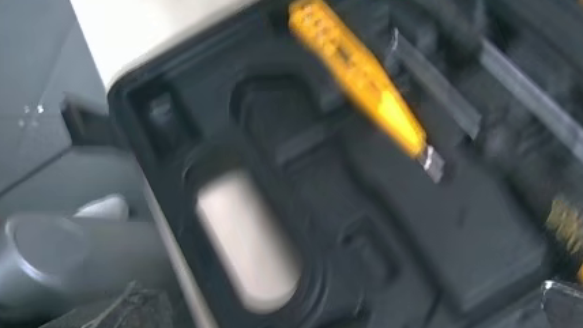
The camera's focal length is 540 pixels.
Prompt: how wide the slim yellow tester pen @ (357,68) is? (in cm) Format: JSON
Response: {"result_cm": 2.0}

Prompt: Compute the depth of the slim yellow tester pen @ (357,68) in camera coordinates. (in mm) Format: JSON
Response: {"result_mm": 250}

